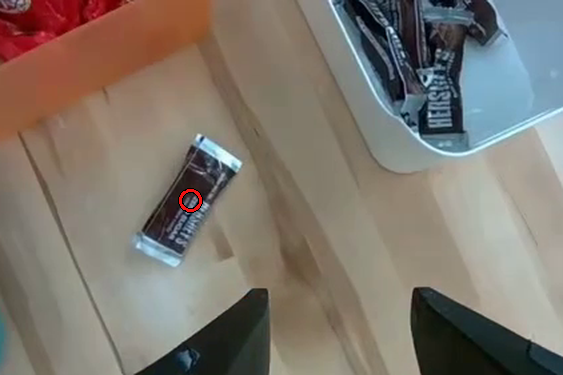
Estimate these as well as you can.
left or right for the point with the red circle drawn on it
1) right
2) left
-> 2
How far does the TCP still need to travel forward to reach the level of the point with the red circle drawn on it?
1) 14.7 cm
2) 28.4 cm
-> 1
